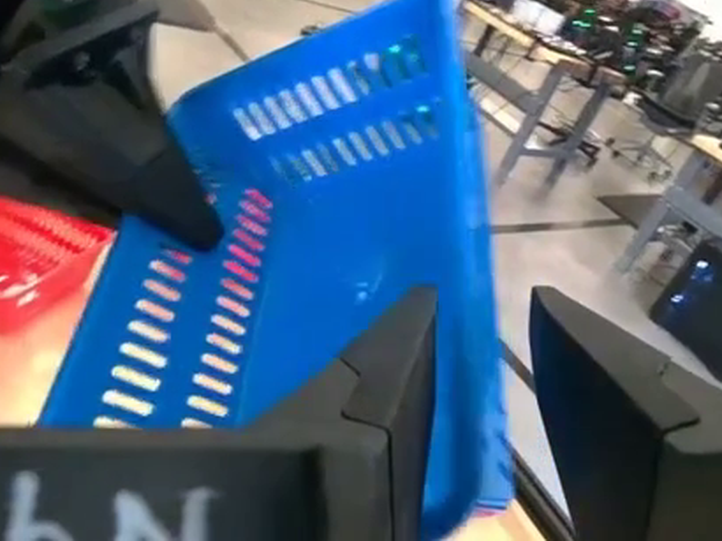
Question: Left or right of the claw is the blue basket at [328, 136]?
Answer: left

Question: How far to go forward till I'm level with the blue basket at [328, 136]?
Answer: 13.1 centimetres

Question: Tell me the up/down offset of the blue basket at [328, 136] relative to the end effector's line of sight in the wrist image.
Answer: up by 0.7 centimetres

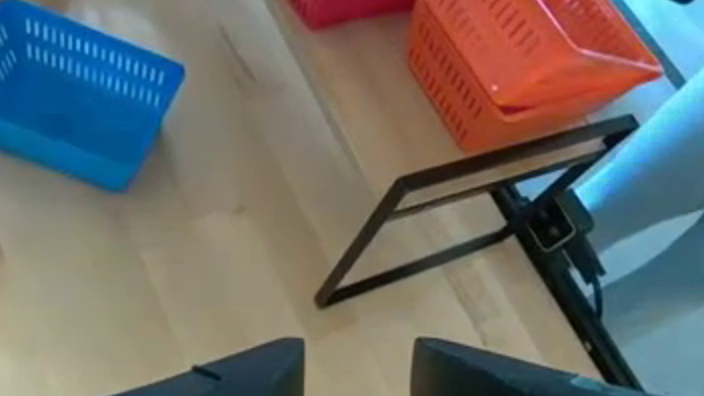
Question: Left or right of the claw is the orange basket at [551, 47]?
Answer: right

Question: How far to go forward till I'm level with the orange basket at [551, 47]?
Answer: 27.4 centimetres

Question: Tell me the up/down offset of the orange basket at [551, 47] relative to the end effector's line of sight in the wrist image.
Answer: up by 4.5 centimetres

